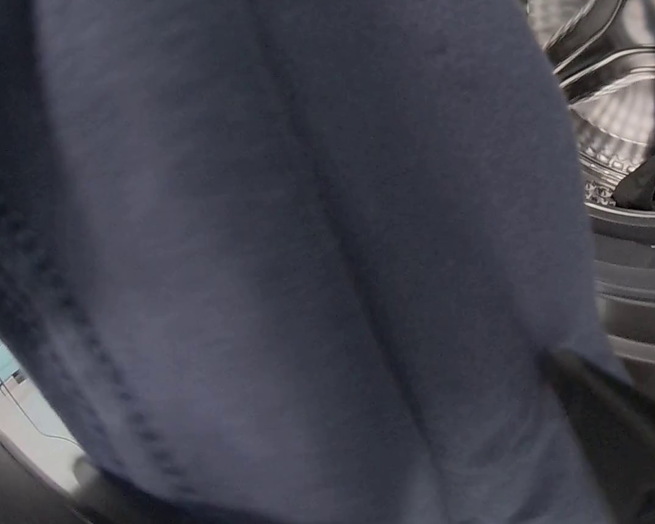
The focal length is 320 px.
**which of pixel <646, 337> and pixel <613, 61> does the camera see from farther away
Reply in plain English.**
Of pixel <646, 337> and pixel <613, 61>, the one farther from the camera is pixel <613, 61>.

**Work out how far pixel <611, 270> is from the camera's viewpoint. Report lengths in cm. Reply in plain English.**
The camera sees pixel <611, 270> at a depth of 16.2cm.

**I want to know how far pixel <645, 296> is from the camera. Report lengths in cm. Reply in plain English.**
The camera depth at pixel <645, 296> is 14.5cm.

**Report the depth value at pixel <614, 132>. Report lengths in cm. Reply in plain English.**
Pixel <614, 132> has a depth from the camera of 29.8cm.

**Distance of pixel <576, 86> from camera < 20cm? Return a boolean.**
False

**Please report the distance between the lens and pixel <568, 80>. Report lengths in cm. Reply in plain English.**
Pixel <568, 80> has a depth from the camera of 30.4cm.

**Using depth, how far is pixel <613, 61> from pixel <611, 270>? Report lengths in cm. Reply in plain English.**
Measured in 3D, the distance from pixel <613, 61> to pixel <611, 270> is 31.1cm.

